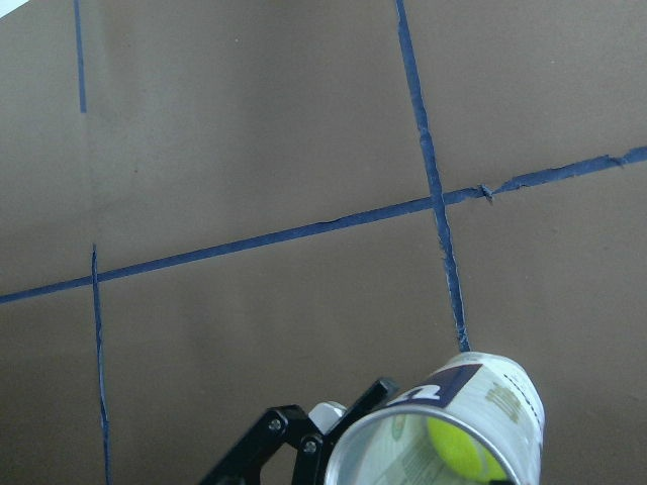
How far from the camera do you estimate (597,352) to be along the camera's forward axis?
32.9cm

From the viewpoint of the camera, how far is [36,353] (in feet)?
1.877

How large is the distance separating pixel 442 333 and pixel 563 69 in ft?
0.733

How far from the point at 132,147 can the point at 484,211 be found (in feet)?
1.286

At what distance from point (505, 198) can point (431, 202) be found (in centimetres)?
5.8

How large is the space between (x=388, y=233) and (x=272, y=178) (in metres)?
0.130

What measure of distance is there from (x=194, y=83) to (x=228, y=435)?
36.5cm

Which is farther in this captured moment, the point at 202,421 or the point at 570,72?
the point at 202,421

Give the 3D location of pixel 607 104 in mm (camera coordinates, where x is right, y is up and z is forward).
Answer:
(206, 99, 339)

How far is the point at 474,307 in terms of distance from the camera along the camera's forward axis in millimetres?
366

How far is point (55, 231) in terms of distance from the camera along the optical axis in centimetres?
57.7

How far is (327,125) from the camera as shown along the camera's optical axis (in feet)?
1.422

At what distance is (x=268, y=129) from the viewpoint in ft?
1.508

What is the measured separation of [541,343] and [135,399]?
1.331 ft

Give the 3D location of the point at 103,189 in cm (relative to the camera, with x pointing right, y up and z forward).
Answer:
(-25.9, 6.0, 54.8)

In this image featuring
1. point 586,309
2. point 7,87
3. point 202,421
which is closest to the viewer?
point 586,309

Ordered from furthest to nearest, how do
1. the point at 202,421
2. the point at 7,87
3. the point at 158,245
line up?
the point at 7,87 → the point at 158,245 → the point at 202,421

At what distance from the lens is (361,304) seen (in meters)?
0.405

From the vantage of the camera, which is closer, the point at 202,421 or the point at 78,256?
the point at 202,421

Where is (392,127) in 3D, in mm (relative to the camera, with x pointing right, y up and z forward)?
(59, 98, 406)

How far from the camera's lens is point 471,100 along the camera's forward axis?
0.380m

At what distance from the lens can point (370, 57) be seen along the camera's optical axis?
421 mm

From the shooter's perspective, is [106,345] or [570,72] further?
[106,345]
